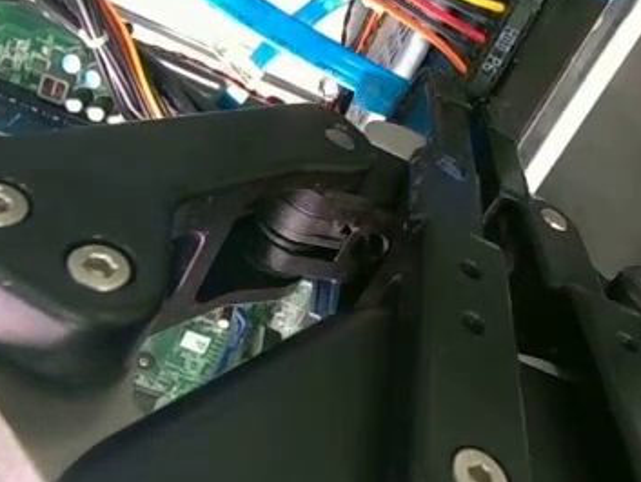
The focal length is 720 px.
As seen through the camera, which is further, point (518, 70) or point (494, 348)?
point (518, 70)

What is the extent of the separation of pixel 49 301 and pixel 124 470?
0.017m

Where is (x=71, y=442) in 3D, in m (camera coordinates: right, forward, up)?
(-0.022, 0.069, -0.018)

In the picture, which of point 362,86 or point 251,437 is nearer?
point 251,437

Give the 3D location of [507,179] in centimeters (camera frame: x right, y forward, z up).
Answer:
(3.4, 12.8, 1.1)

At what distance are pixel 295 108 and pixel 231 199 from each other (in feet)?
0.080

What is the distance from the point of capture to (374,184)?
0.374ft

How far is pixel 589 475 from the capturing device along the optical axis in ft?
0.255

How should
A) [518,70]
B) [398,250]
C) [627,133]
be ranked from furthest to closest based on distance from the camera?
[627,133]
[518,70]
[398,250]

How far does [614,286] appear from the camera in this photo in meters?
0.114

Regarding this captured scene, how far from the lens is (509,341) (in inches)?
3.18

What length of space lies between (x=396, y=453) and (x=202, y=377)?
34.4 cm

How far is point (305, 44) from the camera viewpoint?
0.527 ft

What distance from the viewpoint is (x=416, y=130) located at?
13.6 cm

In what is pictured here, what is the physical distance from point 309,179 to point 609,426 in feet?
0.168

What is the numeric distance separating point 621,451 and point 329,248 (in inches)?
2.10

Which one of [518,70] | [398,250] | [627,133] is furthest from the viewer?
[627,133]

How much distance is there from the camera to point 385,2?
15.1 centimetres

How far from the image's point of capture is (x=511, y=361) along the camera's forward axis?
0.078 m

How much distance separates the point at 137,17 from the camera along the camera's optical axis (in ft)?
1.021

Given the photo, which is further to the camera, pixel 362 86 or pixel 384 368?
pixel 362 86

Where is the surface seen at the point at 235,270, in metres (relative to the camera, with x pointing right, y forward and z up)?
(-0.012, 0.108, -0.004)

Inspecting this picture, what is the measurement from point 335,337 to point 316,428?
0.043ft
